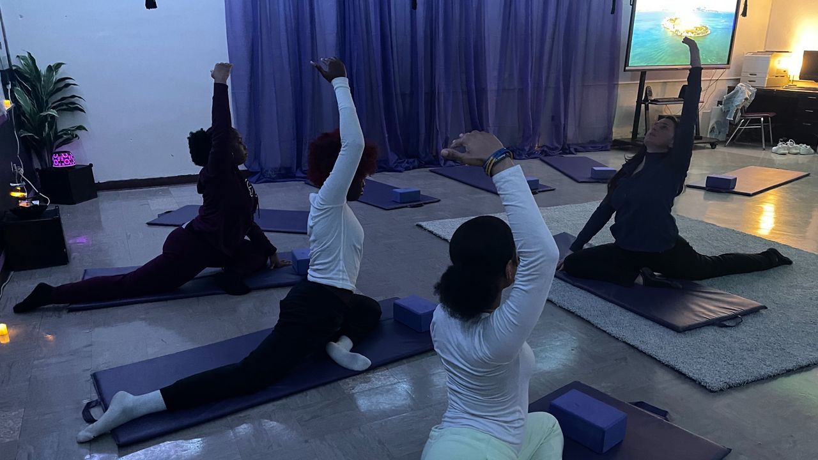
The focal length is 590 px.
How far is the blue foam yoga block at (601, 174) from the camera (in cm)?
586.7
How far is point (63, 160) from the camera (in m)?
4.99
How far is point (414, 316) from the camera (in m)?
2.68
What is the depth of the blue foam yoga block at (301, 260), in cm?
335.7
